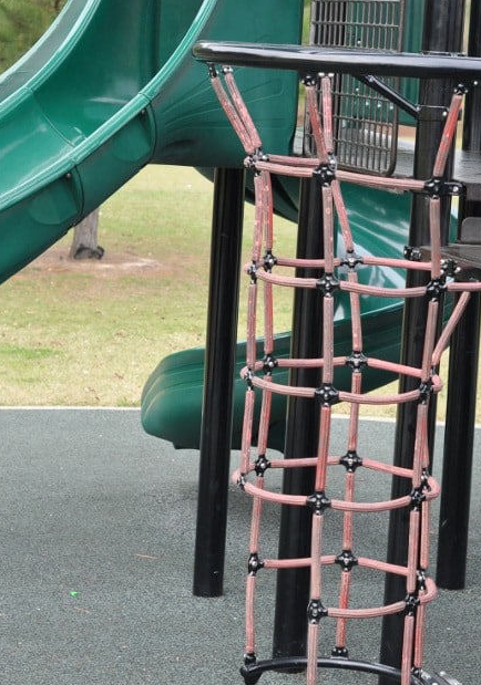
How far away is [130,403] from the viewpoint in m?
19.3

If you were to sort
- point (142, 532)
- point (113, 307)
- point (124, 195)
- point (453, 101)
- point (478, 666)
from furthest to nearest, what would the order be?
point (124, 195) → point (113, 307) → point (142, 532) → point (478, 666) → point (453, 101)

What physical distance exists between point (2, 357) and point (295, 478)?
14.1 metres

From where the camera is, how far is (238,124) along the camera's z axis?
611cm

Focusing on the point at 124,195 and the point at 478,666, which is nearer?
the point at 478,666

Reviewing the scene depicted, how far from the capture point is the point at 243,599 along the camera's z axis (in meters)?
11.0

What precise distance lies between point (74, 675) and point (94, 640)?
2.14ft

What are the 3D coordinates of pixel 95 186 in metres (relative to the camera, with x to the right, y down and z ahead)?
(-0.48, -0.52, 8.89)

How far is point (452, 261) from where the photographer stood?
645 cm

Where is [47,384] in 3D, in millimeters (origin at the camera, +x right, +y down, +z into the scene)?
(-1530, 333, 21093)

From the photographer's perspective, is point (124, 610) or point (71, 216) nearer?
point (71, 216)

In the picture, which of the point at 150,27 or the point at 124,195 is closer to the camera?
the point at 150,27

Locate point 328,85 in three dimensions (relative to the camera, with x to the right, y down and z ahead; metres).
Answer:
(0.19, -0.55, 5.73)

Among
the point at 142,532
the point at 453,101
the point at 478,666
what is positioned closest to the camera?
the point at 453,101

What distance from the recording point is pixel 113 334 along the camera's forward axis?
2550cm

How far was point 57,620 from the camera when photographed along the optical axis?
34.0 feet

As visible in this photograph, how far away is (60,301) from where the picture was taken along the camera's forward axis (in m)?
28.6

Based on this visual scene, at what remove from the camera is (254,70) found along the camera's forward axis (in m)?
9.11

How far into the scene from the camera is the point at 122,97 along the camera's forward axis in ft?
35.6

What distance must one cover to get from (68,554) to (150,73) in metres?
2.31

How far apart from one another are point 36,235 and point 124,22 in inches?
83.9

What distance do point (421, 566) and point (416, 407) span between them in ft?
3.26

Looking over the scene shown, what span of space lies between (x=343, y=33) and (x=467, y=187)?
1480mm
